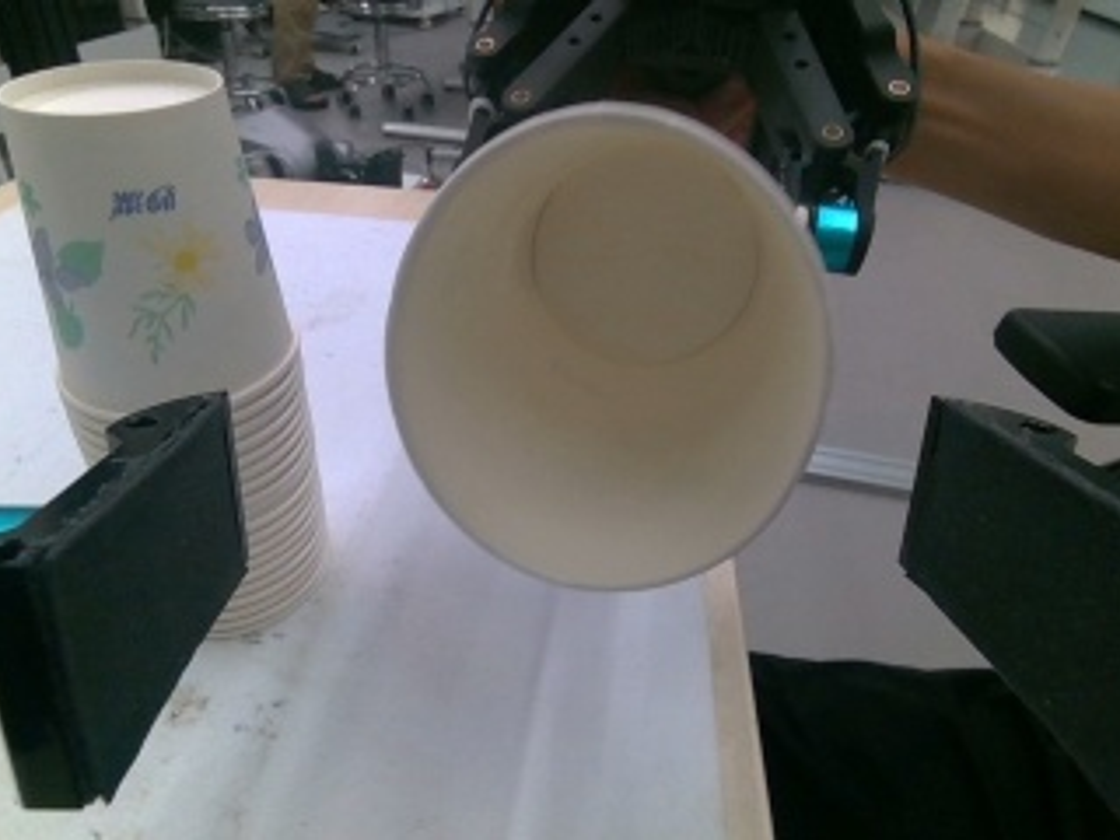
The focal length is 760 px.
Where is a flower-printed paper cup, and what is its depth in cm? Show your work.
Pixel: (166, 309)
Edge pixels: (36, 254), (255, 205)
Span in the image = √((255 - 36)² + (254 - 205)²) = 224 px
Physical span ≈ 5.7 cm
Depth = focal length · physical span / span in the image = 760 · 5.7 / 224 = 19.3 cm
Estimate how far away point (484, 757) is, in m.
0.240
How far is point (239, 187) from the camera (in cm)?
20.8
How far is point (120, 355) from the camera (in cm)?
20.4
